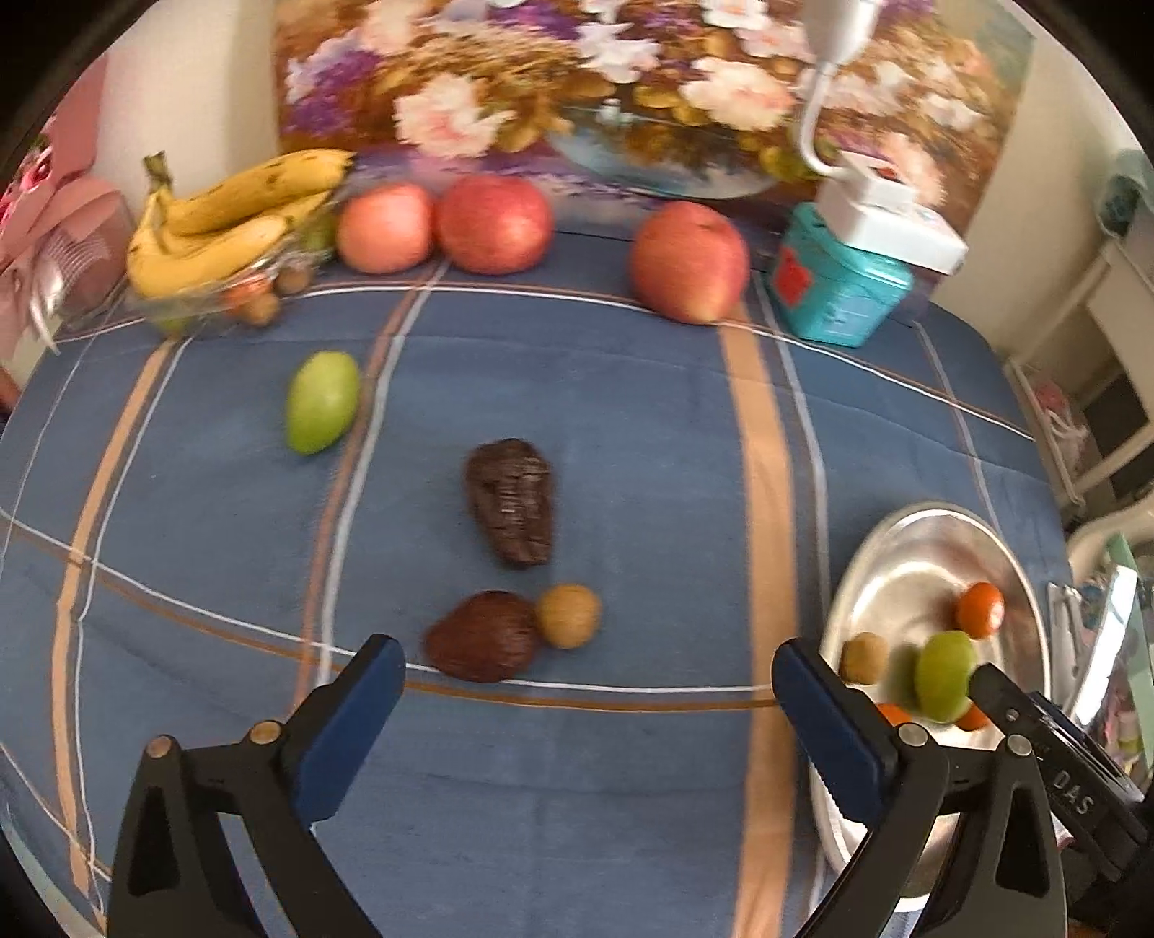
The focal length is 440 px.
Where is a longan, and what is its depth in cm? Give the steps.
Pixel: (569, 616)
Opposite edges: (536, 616), (601, 616)
Apparent size = 601 - 536 = 65 px
Physical size ~ 2.5 cm
Depth = focal length * physical size / apparent size = 440 * 2.5 / 65 = 16.9 cm
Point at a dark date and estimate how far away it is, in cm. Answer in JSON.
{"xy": [481, 636], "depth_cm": 15.2}
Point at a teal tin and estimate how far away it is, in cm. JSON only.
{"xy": [840, 288], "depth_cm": 22.8}
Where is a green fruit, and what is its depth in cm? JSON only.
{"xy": [323, 401], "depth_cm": 18.1}
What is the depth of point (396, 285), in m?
0.250
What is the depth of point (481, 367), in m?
0.225
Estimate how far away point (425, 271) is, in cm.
26.0
